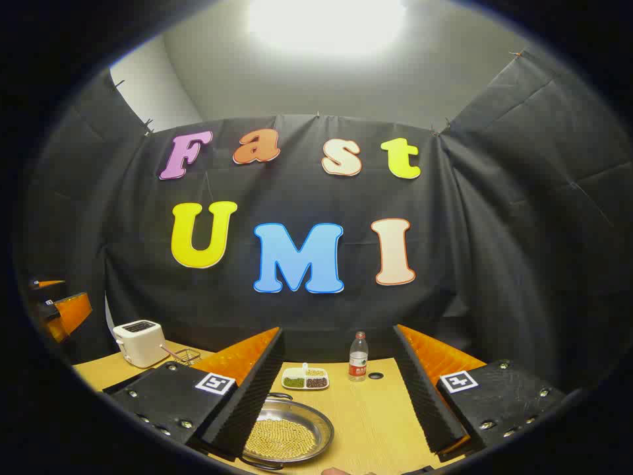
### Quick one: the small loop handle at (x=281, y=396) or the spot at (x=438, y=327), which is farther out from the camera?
the spot at (x=438, y=327)

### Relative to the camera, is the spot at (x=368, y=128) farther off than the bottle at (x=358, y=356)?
yes

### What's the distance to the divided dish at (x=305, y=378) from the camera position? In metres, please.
0.58 m

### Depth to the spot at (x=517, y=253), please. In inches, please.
20 in

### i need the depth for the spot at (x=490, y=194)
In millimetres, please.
662 mm

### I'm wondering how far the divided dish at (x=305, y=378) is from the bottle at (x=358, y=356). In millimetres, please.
210 mm

